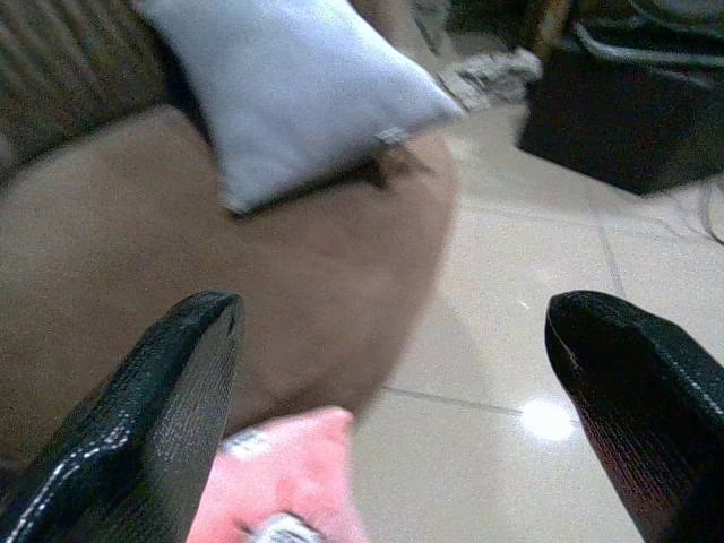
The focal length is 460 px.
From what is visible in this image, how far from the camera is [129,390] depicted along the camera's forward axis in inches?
2.46

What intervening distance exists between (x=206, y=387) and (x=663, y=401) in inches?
2.83

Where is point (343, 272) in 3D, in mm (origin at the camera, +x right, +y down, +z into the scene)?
(-17, 7, 494)

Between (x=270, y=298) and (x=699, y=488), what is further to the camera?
(x=270, y=298)

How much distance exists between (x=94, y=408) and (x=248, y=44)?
521 millimetres

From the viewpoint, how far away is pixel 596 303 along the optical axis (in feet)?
0.274

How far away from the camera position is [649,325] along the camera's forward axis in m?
0.074

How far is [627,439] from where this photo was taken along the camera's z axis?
0.253 feet

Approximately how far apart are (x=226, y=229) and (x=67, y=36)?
0.381 meters

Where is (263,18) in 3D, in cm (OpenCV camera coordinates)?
(-10.7, -27.4, 51.0)

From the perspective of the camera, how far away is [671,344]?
7.0 centimetres

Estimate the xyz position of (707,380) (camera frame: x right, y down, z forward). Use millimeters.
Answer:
(49, 16, 64)

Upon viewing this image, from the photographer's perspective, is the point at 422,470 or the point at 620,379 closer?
the point at 620,379

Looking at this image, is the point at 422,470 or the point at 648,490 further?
the point at 422,470

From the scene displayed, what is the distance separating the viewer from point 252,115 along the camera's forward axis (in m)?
0.477

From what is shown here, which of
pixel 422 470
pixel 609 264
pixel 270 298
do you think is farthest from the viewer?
pixel 609 264

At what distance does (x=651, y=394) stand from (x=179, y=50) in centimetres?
66.4

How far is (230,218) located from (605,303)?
46.2 cm

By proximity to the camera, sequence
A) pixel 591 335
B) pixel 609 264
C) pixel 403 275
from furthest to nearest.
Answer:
pixel 609 264
pixel 403 275
pixel 591 335

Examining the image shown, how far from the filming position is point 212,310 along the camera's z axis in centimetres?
8.6

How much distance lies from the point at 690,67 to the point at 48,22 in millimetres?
1300

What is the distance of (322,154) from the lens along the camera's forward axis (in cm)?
49.9

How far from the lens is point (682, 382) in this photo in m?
0.064
